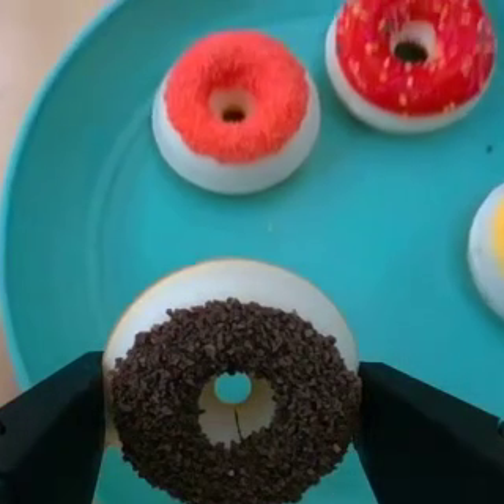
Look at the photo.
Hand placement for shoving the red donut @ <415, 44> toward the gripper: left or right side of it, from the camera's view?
right

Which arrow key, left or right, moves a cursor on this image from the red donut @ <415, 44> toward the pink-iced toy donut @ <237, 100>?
left

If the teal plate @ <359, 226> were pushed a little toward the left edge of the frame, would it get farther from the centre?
no

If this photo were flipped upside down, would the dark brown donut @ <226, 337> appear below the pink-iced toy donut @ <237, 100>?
no

